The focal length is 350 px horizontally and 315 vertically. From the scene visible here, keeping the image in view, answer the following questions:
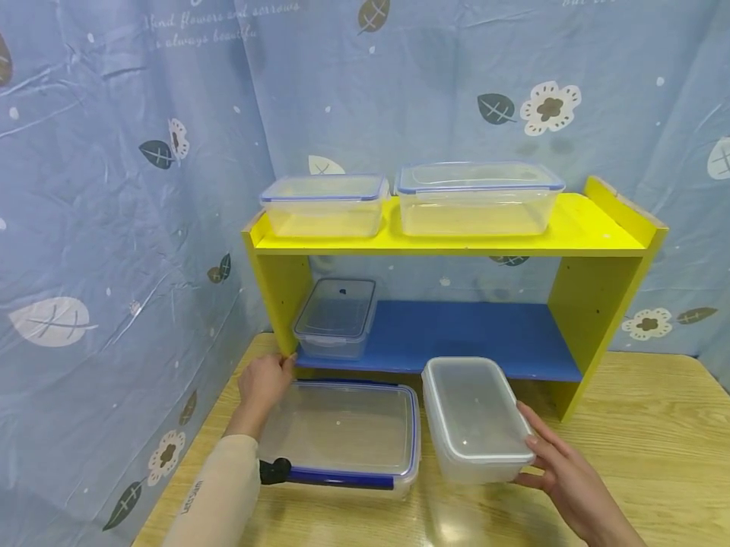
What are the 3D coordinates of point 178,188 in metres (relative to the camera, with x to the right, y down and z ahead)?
(-0.291, -0.147, 0.551)

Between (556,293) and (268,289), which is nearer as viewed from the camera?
(268,289)

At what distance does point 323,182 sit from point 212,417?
1.823 feet

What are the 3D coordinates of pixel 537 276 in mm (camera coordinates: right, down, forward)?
(344, 7, 709)

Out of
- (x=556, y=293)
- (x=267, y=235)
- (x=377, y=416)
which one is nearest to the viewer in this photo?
(x=267, y=235)

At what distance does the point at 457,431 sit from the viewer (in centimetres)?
45.8

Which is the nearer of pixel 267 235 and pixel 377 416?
pixel 267 235

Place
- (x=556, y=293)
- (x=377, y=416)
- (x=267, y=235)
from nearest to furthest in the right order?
(x=267, y=235) < (x=377, y=416) < (x=556, y=293)

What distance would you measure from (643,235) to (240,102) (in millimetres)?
617

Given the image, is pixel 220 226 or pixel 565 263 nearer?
pixel 565 263

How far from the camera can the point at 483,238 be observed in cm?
45.2

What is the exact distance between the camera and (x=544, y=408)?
26.66 inches

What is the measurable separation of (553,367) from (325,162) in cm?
54.0

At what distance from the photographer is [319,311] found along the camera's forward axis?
0.642 meters

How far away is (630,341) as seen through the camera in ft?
2.533

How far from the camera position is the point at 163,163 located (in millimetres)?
503

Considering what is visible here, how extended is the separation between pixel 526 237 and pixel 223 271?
56.8 centimetres

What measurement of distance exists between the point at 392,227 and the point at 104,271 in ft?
1.191

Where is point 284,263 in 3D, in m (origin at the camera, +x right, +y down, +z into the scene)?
(-0.137, -0.018, 0.602)

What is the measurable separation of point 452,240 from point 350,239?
136mm

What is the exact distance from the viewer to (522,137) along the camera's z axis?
552 millimetres

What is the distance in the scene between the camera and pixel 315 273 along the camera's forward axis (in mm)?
762

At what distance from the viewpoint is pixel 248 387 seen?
0.557 m
